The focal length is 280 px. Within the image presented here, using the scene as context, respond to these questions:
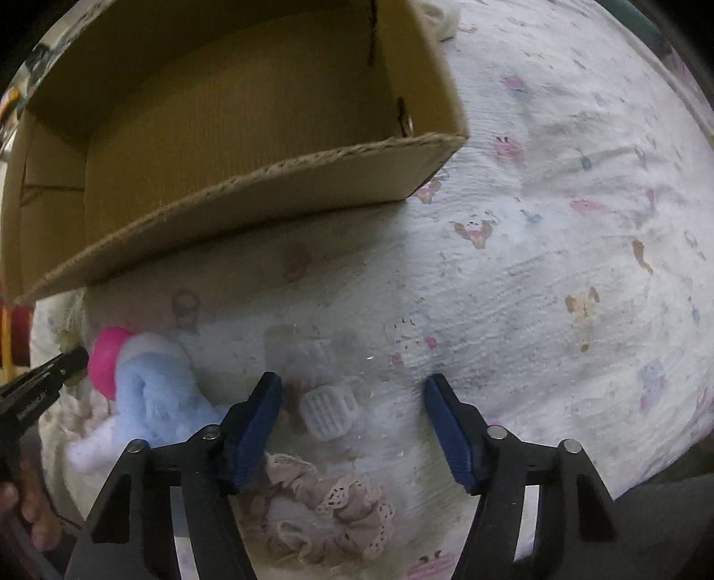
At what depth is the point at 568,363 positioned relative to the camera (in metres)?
0.098

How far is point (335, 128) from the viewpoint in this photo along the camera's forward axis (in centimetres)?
13.1

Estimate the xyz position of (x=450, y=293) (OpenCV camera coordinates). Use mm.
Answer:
(40, -7, 111)

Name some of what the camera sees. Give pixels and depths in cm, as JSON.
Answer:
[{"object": "cardboard box", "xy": [232, 134], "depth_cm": 13.4}]

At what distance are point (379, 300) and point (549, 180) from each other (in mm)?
141

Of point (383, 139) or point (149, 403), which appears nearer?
point (149, 403)

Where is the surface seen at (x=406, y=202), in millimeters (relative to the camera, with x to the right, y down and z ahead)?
(28, -57, 137)

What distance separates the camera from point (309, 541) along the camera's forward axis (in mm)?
82

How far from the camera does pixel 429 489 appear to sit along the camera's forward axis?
97 millimetres

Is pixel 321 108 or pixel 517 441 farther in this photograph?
pixel 321 108

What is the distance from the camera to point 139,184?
14.2 cm

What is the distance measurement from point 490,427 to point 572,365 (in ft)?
0.214

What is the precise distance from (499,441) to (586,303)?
8.7 cm

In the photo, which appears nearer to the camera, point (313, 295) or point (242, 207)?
point (242, 207)

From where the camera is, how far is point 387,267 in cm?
12.0

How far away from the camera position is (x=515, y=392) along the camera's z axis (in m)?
0.101

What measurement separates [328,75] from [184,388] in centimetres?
18.9

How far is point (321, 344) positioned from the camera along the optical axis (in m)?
0.119
